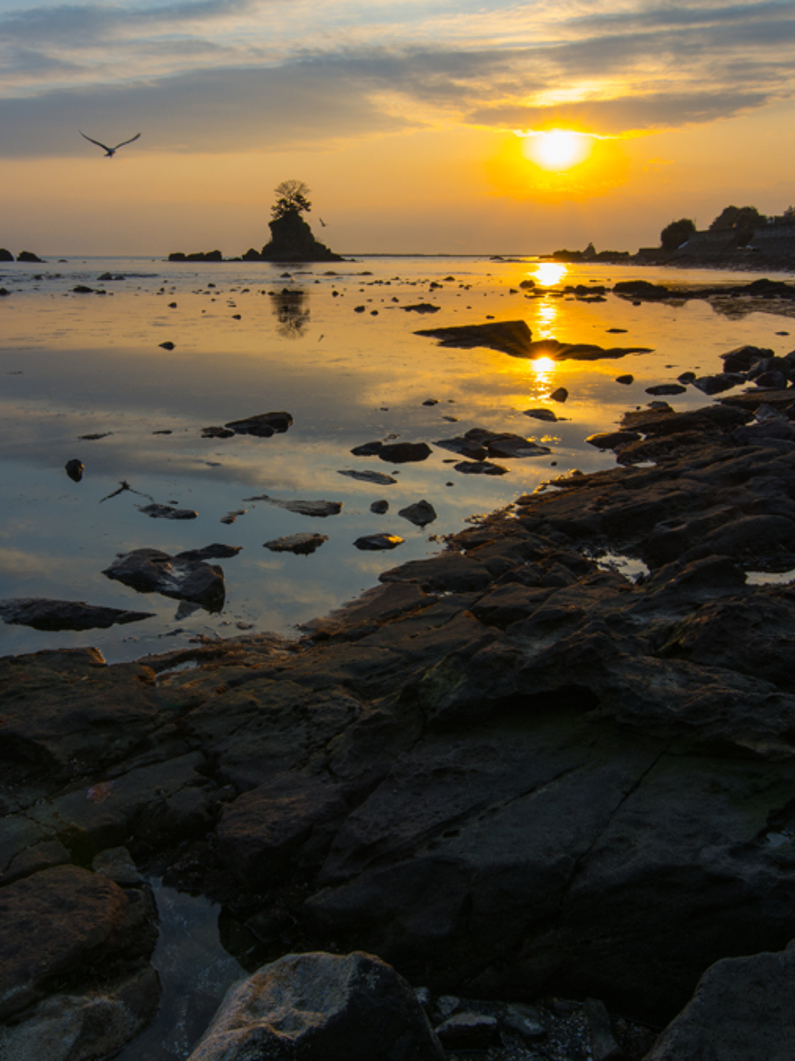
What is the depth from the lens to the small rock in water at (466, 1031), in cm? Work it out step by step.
Edges: (435, 1031), (496, 1031)
Physical span across the view ~ 23.7 cm
Apparent span = 496 - 435 = 61 px
Focal length ~ 840 px
Distance = focal length * physical span / apparent span = 840 * 23.7 / 61 = 326.4 cm
